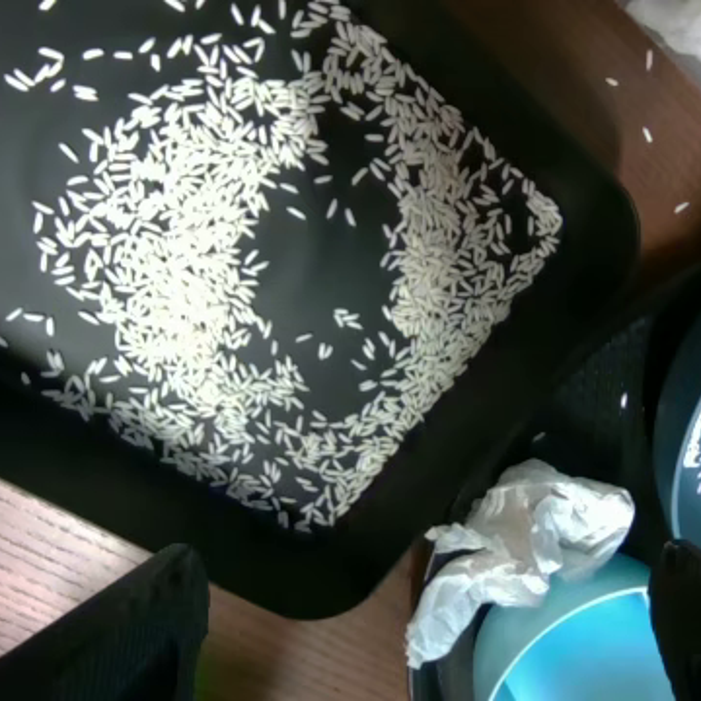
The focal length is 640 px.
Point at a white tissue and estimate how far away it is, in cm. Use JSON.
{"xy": [546, 528], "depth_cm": 24.0}
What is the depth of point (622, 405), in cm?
26.5
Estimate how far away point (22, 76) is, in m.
0.19
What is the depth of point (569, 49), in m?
0.23
